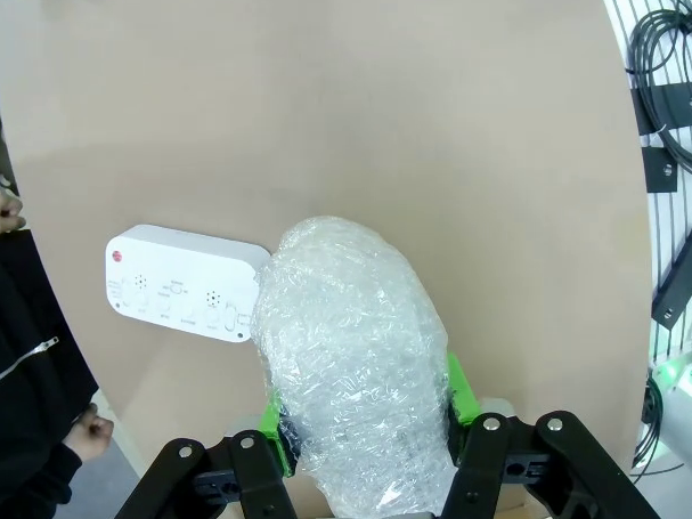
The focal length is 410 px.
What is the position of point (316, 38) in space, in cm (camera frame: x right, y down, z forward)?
(-2.3, -17.1, 28.9)

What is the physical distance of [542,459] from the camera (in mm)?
91

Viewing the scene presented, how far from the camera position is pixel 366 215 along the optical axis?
0.327 m

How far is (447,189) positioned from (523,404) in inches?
9.02

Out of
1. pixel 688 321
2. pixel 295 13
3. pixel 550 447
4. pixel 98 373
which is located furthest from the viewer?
pixel 688 321

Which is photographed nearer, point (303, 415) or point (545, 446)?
point (545, 446)

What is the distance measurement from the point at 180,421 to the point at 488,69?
45.0 cm

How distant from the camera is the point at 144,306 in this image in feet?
1.017

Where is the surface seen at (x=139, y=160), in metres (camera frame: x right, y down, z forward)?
(-0.180, -0.087, 0.323)

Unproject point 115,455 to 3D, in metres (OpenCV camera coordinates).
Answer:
(-1.100, 0.935, 1.603)

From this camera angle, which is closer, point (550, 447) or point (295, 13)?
point (550, 447)

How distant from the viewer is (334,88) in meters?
0.300

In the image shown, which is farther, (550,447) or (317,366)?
(317,366)

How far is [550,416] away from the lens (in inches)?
3.93

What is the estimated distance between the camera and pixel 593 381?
36.1 centimetres

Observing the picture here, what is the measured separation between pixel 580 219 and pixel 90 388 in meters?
0.696

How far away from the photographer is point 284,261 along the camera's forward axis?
0.437 ft

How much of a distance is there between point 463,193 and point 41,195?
40.3 cm

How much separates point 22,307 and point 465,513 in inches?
22.23

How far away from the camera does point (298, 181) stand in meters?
0.322

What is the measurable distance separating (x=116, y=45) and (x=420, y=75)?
0.265m

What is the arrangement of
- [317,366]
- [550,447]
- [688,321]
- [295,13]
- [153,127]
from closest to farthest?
[550,447] → [317,366] → [295,13] → [153,127] → [688,321]

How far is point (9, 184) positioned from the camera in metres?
1.241
